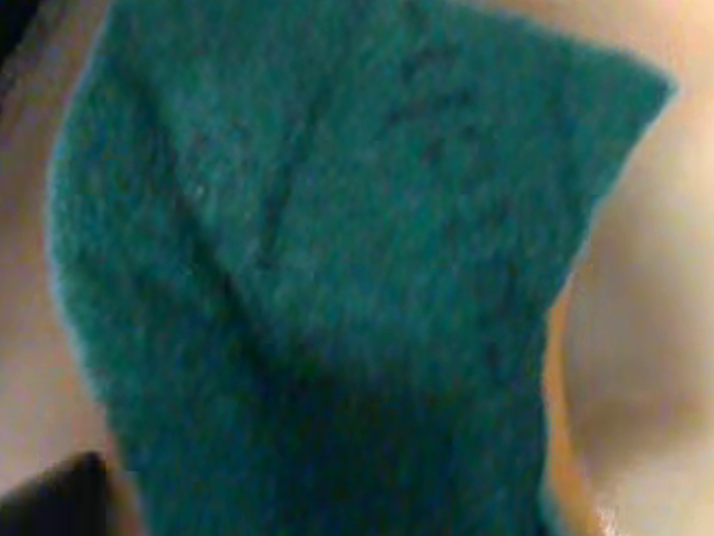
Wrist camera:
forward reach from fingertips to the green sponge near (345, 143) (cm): 3.4
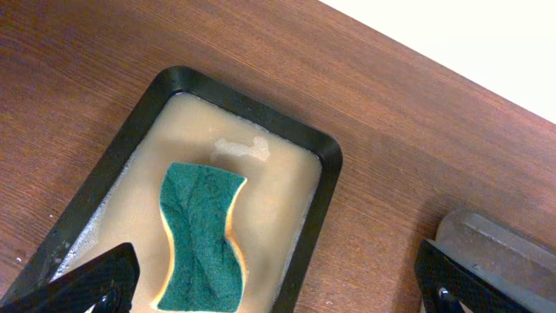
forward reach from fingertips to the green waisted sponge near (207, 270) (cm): 8.8
